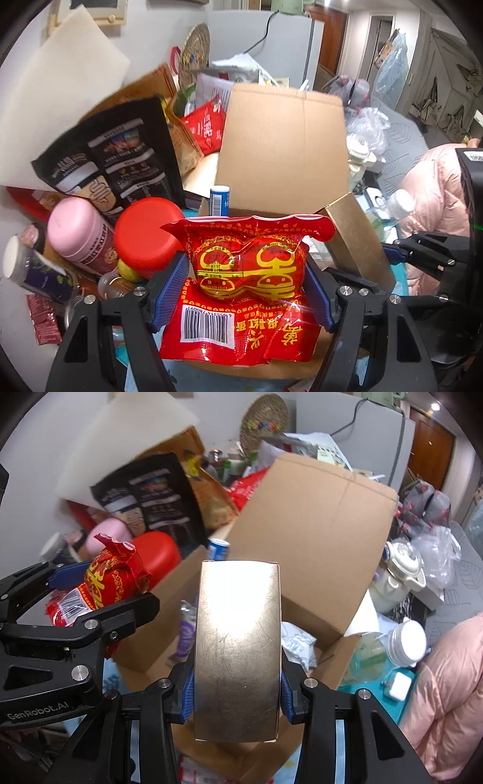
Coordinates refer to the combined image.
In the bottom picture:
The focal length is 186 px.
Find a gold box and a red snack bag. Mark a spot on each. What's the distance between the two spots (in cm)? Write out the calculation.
Gold box: at (238, 648), depth ≈ 8.9 cm
Red snack bag: at (102, 585), depth ≈ 8.7 cm
Offset in the image plane ≈ 8.5 cm
Depth offset = 8.9 − 8.7 = 0.2 cm
Straight-line distance = √(offset in the image plane² + depth offset²) = √(8.5² + 0.2²) = 8.5 cm
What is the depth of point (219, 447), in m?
0.474
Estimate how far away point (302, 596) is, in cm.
24.2
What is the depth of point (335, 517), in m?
0.226
